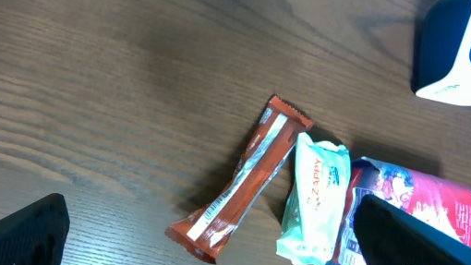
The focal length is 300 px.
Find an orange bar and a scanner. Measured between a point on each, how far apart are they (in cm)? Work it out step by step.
Orange bar: pixel (241, 182), depth ≈ 27.0 cm
Scanner: pixel (463, 49), depth ≈ 29.7 cm
Difference in the image plane ≈ 25.8 cm
Depth difference = 29.7 − 27.0 = 2.7 cm
Straight-line distance = √(difference in the image plane² + depth difference²) = √(25.8² + 2.7²) = 25.9 cm
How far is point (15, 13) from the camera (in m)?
0.285
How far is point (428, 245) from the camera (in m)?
0.064
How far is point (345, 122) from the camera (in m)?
0.335
